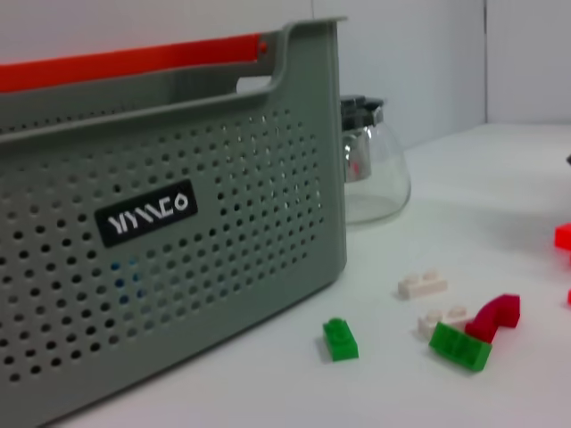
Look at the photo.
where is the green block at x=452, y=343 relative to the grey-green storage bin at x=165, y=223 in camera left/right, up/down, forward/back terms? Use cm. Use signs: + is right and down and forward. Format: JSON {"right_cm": 16.4, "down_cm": 6.9, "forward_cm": 0.4}
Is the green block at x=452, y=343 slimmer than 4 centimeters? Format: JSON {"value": true}
